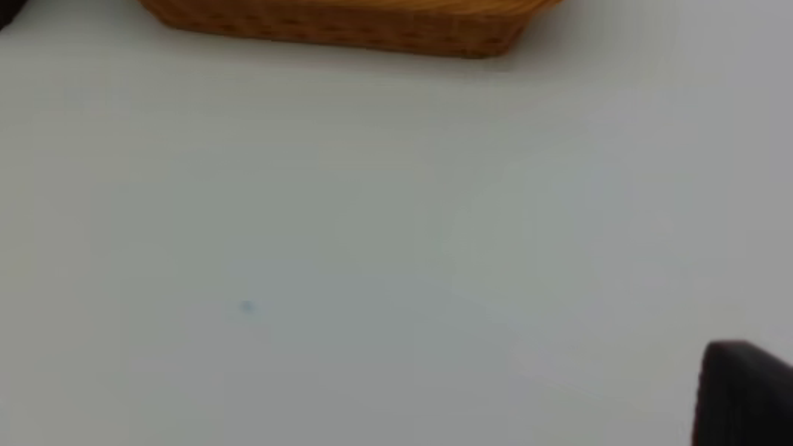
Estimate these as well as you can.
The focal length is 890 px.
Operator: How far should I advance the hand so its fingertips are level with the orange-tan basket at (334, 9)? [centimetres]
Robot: about 41.5 cm
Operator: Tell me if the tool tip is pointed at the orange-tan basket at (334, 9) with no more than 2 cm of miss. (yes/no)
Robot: no
